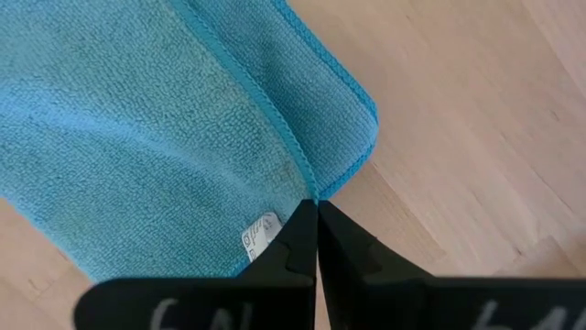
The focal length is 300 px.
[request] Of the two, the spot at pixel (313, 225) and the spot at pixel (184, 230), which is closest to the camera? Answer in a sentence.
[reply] That would be the spot at pixel (313, 225).
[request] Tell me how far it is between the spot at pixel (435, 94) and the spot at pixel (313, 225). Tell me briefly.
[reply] Roughly 9.5 cm in a straight line.
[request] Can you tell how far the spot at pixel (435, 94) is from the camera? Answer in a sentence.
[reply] The spot at pixel (435, 94) sits about 13.6 cm away.
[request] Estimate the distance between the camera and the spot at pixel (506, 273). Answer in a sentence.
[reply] It's roughly 15.2 cm from the lens.
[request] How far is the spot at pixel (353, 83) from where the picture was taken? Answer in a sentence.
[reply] The spot at pixel (353, 83) sits about 12.2 cm away.
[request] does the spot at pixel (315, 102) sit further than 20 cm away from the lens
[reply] No
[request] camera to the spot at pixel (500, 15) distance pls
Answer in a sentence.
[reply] Its depth is about 12.8 cm.
